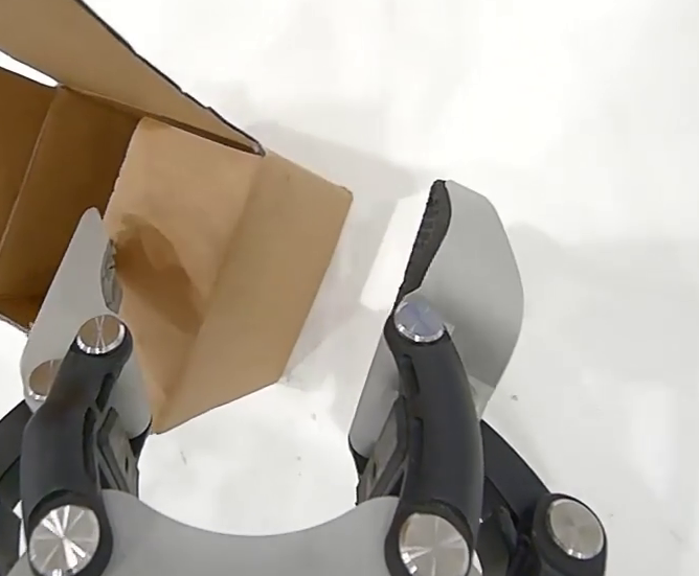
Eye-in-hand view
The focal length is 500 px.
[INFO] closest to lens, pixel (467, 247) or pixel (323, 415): Pixel (467, 247)
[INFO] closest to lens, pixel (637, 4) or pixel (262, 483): Pixel (637, 4)
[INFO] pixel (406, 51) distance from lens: 17.8 cm
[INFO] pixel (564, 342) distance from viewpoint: 16.8 cm
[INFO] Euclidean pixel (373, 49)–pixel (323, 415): 14.0 cm
